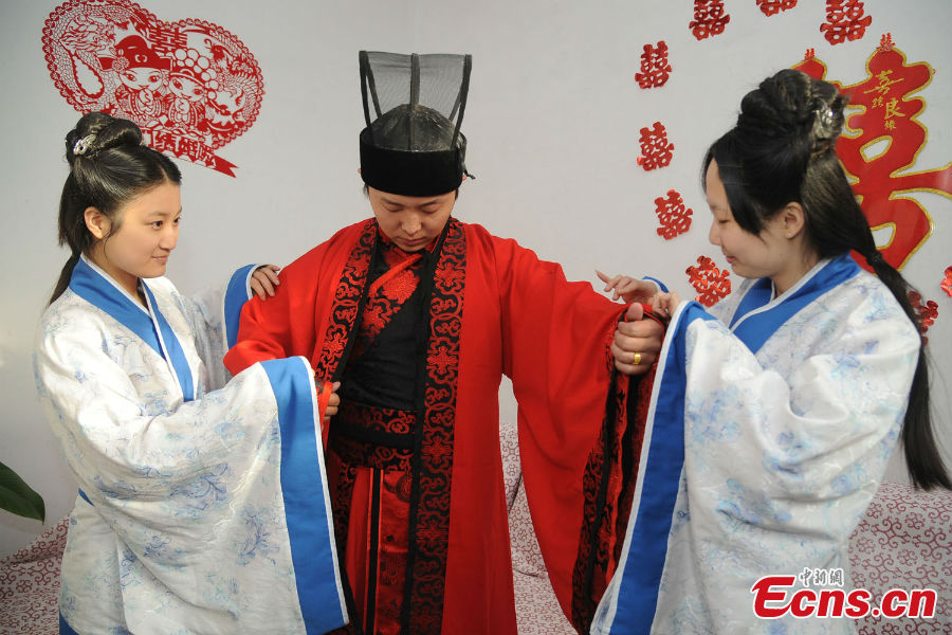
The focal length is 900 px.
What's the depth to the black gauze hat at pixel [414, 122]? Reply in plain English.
1.78 m or so.
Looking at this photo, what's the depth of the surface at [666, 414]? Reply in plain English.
1.59 m or so.
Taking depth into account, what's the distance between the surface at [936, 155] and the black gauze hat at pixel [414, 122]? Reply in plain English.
I'd say 1.45 m.
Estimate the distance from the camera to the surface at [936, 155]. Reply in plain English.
Roughly 2.35 m from the viewpoint.
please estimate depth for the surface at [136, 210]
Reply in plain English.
It's about 1.80 m away.
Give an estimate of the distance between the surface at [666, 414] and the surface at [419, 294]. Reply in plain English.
About 0.58 m.
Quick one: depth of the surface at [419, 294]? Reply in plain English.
Maybe 1.87 m.
